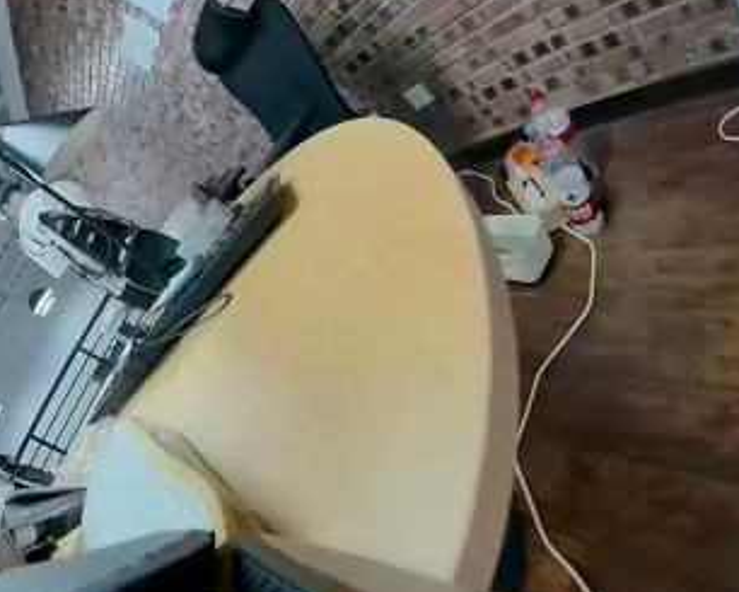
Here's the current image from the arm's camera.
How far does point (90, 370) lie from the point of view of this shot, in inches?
138.8 inches.
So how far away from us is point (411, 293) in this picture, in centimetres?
15.8 centimetres.
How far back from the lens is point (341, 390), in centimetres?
14.8 centimetres.
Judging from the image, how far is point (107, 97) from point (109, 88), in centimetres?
11.4 centimetres.
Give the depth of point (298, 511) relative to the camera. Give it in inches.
4.7 inches.
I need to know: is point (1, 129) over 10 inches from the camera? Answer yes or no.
Yes.
